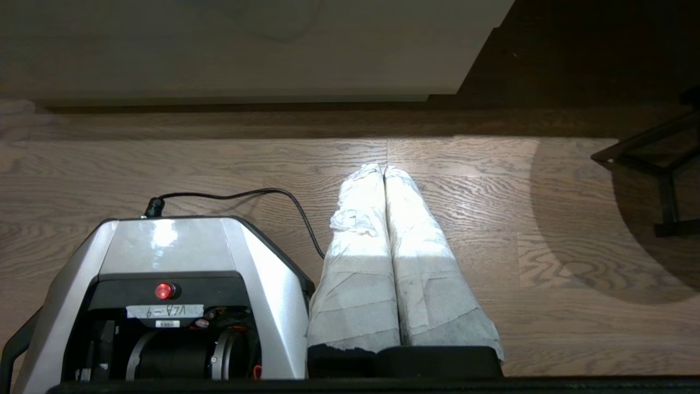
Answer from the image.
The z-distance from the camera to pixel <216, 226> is 0.607 m.
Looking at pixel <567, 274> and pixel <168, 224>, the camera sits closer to pixel <168, 224>.
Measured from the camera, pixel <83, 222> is 0.871 m away.
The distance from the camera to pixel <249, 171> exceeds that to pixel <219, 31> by 0.306 m.
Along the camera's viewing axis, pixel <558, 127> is 0.872 m out.
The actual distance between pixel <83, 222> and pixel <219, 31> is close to 0.635 m.
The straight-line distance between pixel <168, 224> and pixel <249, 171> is 0.300 m.
